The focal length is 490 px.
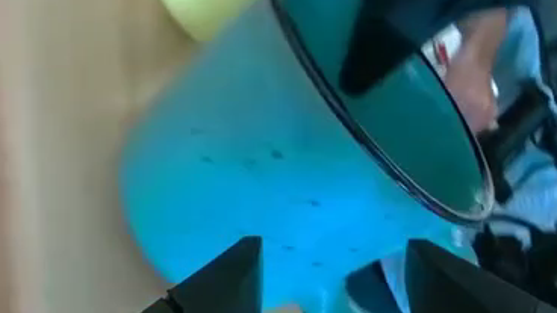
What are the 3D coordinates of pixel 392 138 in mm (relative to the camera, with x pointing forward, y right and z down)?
(234, 55, -9)

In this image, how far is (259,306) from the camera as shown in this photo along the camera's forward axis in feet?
0.316

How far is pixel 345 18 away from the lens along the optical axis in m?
0.206

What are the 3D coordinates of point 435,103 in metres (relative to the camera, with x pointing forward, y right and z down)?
(0.232, 0.074, -0.025)

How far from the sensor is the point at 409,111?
23.4 cm

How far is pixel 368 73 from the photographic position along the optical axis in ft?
0.676

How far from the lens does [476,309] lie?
72mm

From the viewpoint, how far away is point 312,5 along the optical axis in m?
0.196

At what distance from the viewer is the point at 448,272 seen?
0.277ft

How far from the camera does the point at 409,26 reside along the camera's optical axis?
18.1 centimetres

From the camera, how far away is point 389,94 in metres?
0.234
